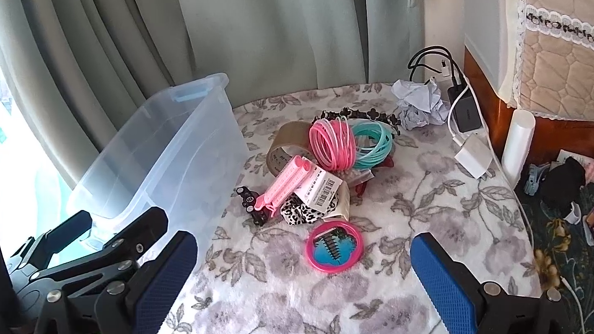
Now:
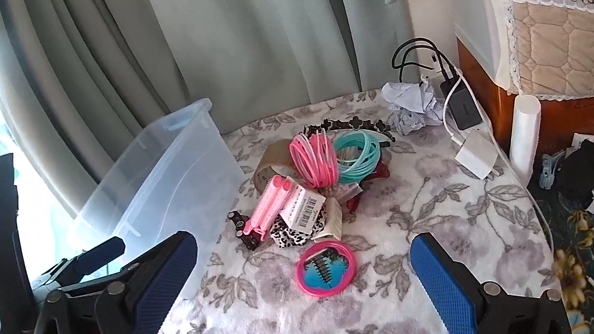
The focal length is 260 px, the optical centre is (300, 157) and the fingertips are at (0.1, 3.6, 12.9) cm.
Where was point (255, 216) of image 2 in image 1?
[269, 192]
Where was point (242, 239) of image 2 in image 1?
[252, 214]
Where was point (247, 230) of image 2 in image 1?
[259, 206]
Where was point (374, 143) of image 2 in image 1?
[387, 136]
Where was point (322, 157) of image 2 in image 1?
[343, 143]
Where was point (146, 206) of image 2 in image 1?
[163, 179]
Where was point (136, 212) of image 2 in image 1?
[153, 184]
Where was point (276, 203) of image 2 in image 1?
[294, 182]
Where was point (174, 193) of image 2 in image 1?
[188, 167]
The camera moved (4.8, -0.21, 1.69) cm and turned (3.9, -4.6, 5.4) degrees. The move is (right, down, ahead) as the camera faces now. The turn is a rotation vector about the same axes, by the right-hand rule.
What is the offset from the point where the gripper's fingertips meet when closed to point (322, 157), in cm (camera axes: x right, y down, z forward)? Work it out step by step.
Same point in image 1: (343, 143)
Lens distortion: small
Corrected for the turn = (343, 143) rotated by (-3.9, 4.6, -5.4) degrees = (364, 156)
Parallax in x = 364 - 322 = 42 px
Pixels from centre = 364 - 300 = 64 px
Depth = (focal length · move right - pixels from centre · move ahead) / parallax = (260 · 4.8 - 64 · 1.69) / 42 = (1248 - 108.16) / 42 = 1139.84 / 42 = 27.1 cm
Right of the camera = (x - centre x) · depth / focal length = (322 - 300) · 27.1 / 260 = 2.3 cm
Down from the camera = (y - centre y) · depth / focal length = (157 - 157) · 27.1 / 260 = 0.0 cm
From the fingertips = (right, down, depth) - fingertips = (2.3, 0.0, 27.1) - (0.1, 3.6, 12.9) = (2.2, -3.6, 14.2) cm
Between the fingers? no
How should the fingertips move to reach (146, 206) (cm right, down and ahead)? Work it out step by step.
Same point in image 1: (163, 179)
Lens distortion: too large to triangulate
Depth by eye ≈ 26.0 cm
Right of the camera ≈ -18.0 cm
Down from the camera ≈ 5.7 cm
From the fingertips = (right, down, depth) - fingertips = (-18.0, 5.7, 26.0) - (0.1, 3.6, 12.9) = (-18.1, 2.1, 13.1) cm
Between the fingers? no
